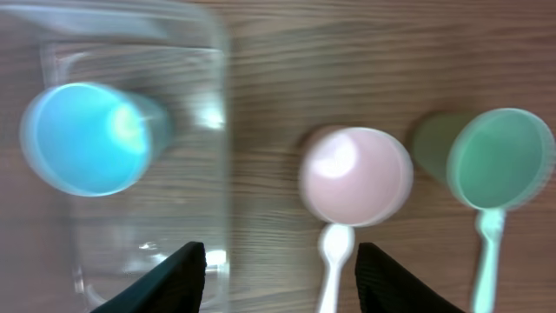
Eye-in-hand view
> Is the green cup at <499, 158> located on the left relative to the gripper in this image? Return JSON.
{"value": false}
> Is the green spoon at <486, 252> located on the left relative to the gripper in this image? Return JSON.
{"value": false}
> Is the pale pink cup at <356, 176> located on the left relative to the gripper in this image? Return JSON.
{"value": false}
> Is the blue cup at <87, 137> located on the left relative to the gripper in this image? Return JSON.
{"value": true}
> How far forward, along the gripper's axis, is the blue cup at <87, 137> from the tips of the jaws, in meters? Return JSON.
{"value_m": 0.136}
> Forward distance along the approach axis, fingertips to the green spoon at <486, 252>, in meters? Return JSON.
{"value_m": 0.168}
